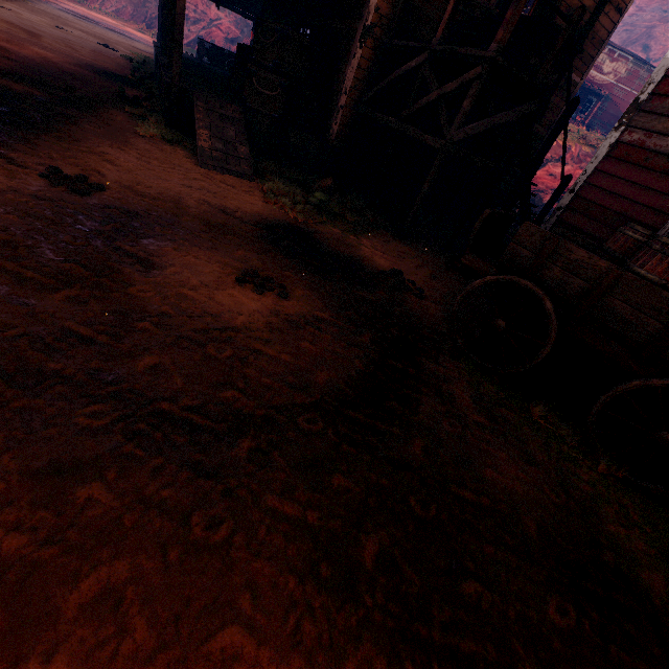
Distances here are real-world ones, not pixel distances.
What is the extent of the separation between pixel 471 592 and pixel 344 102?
1010 centimetres

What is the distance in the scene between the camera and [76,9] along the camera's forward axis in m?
28.0

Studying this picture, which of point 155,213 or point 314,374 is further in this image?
point 155,213

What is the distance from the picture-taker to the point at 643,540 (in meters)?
2.80

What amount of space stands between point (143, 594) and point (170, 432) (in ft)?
2.78

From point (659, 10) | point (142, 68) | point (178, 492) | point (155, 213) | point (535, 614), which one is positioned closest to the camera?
point (178, 492)

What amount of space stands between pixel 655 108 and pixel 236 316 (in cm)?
659

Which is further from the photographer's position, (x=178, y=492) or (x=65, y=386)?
(x=65, y=386)

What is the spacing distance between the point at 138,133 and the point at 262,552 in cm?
820

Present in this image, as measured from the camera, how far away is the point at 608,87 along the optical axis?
1328 inches

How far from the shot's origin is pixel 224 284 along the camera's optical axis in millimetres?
3631

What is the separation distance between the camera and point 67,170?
174 inches

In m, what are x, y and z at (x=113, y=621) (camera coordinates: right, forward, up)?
(-0.92, 1.40, -1.20)

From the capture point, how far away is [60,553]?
1.50 metres

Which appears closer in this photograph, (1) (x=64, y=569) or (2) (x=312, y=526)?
(1) (x=64, y=569)

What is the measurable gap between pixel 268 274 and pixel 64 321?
83.6 inches

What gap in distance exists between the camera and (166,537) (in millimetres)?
1688

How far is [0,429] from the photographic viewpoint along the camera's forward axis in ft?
5.93

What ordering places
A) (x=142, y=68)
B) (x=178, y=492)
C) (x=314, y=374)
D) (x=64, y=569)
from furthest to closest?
1. (x=142, y=68)
2. (x=314, y=374)
3. (x=178, y=492)
4. (x=64, y=569)

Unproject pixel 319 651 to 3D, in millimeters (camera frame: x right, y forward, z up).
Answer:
(-70, 1551, -1471)

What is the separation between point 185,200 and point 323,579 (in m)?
5.17

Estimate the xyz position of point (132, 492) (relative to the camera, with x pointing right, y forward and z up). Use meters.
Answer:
(-1.08, 1.79, -0.85)

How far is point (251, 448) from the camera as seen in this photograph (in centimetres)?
222
